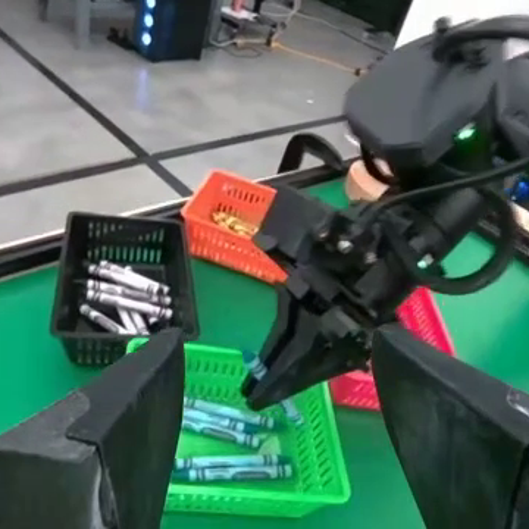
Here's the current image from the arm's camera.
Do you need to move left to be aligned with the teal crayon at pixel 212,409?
yes
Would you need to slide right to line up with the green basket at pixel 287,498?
yes
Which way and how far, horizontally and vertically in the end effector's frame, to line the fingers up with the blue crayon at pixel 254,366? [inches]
right 0.1 inches, then down 4.5 inches
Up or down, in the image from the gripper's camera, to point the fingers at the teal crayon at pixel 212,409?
down
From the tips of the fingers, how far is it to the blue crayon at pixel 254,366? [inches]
8.4 inches
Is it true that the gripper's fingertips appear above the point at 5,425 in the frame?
yes
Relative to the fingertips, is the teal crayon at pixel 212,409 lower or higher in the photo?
lower
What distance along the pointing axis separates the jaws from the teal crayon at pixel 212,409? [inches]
8.9 inches
